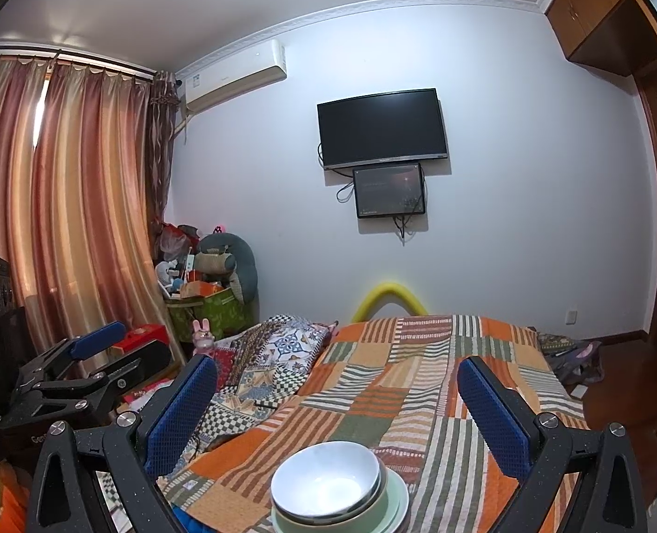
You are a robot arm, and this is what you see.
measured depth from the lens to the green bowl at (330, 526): 8.6 in
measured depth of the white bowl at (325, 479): 12.9 in
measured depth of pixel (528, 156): 52.4 in
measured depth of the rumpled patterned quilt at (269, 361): 37.1 in
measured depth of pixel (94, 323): 50.0 in
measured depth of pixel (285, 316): 48.0 in
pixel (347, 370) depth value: 32.7 in
